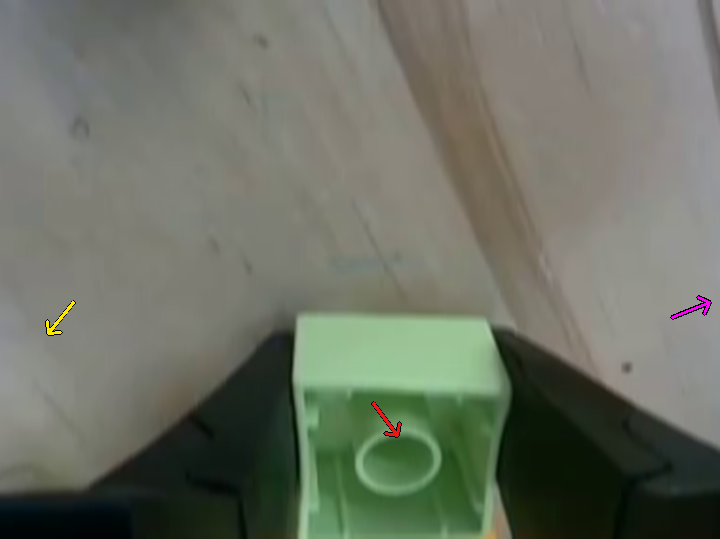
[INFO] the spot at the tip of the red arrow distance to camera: 9.5 centimetres
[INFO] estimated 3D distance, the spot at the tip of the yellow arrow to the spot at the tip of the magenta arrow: 11.9 centimetres
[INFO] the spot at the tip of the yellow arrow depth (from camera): 10.1 centimetres
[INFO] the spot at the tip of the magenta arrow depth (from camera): 11.8 centimetres
